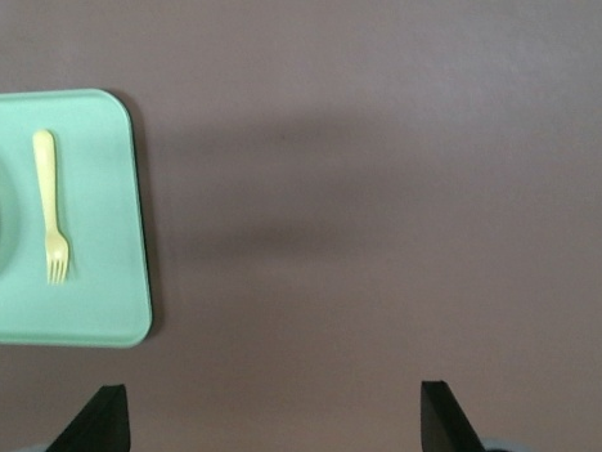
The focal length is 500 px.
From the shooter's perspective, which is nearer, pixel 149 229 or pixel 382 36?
pixel 382 36

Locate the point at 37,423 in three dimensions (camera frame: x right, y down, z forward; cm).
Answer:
(-30.8, 23.1, 59.1)

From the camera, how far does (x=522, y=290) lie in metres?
0.466

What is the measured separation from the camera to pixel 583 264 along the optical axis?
0.452 meters

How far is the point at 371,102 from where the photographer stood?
446 mm

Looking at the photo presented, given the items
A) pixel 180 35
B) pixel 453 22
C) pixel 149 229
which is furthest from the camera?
pixel 149 229

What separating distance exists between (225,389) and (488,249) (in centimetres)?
30.8

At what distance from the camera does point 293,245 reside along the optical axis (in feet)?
1.609

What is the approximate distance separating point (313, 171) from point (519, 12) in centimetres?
22.4

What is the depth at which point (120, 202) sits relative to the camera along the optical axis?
0.505 metres

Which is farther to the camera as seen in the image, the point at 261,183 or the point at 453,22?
the point at 261,183

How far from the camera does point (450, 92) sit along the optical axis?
433 millimetres

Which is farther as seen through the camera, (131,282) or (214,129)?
(131,282)

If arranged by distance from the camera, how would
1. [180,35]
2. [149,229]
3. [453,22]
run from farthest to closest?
1. [149,229]
2. [180,35]
3. [453,22]

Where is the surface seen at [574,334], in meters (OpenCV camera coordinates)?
(0.259, 0.102, 0.468)

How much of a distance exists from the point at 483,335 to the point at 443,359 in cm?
4.6

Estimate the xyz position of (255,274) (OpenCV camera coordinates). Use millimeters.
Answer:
(-46, 49, 504)

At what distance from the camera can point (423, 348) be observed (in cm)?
49.5

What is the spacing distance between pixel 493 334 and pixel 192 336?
30.5cm

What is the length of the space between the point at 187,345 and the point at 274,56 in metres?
0.311

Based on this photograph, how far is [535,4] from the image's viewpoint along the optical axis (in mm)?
406

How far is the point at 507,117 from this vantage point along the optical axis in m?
0.431

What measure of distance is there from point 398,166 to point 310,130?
87 millimetres
